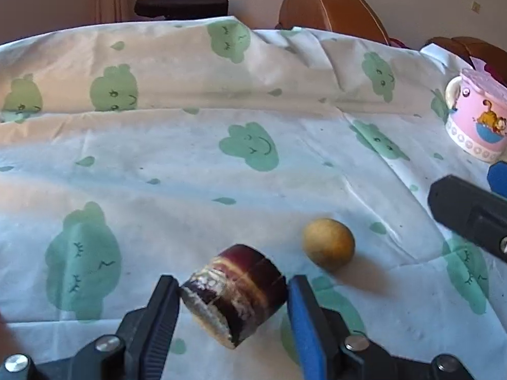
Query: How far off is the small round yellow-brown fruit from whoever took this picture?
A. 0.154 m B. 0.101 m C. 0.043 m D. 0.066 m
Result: A
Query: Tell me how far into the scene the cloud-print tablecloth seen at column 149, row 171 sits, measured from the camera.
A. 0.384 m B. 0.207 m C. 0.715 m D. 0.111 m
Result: B
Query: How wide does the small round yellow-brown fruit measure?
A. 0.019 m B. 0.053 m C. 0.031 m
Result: C
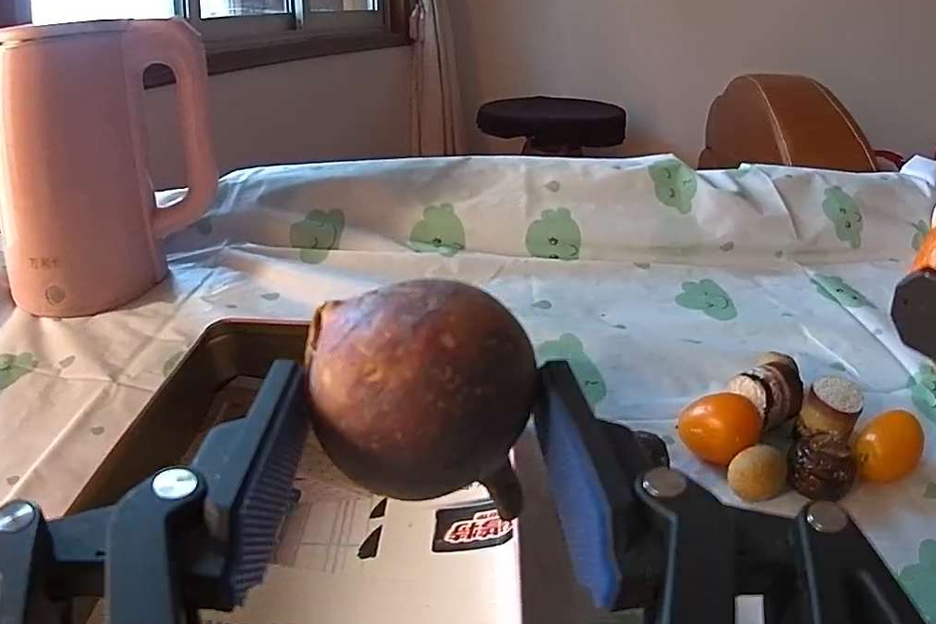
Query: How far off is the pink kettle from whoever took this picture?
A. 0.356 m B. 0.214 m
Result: A
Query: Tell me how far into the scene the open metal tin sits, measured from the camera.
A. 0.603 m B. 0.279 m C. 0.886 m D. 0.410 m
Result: B
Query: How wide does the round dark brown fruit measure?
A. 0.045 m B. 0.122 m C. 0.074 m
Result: A
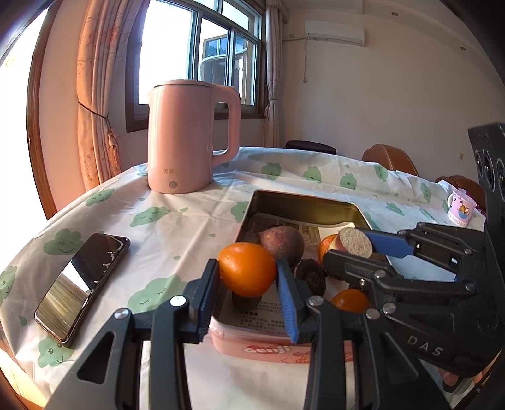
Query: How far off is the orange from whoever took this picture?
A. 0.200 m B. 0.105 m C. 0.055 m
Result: B
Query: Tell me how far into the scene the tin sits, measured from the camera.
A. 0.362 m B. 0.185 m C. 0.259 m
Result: C
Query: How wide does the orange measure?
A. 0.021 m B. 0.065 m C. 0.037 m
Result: C
